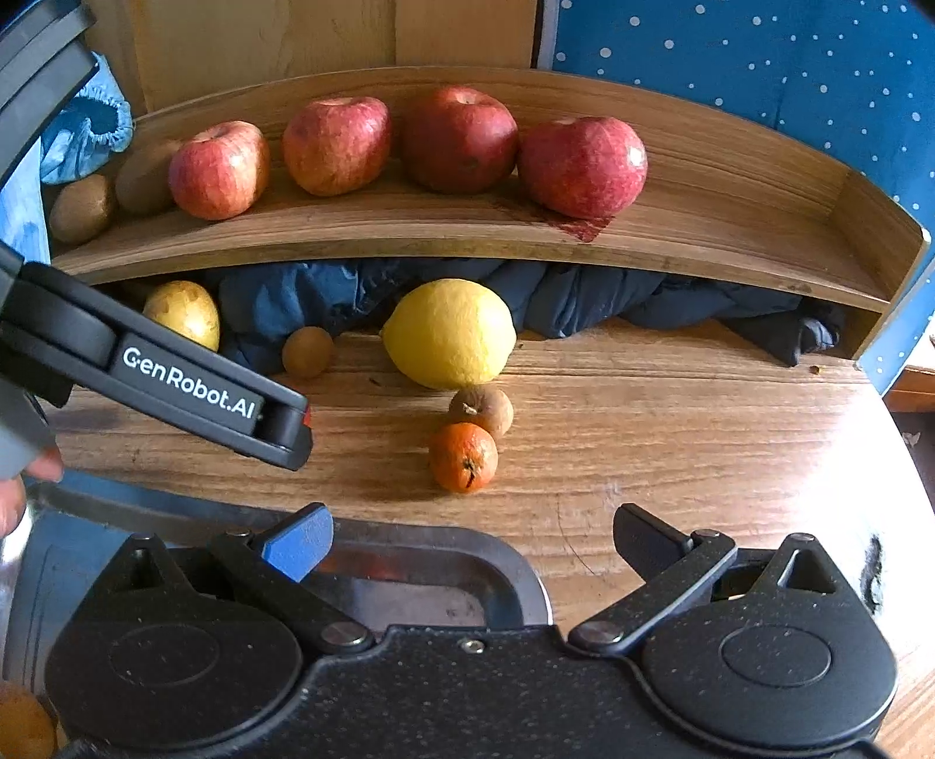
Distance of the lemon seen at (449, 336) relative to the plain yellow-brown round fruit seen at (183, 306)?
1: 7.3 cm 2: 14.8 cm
2
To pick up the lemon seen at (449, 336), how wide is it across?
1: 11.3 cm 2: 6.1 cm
2
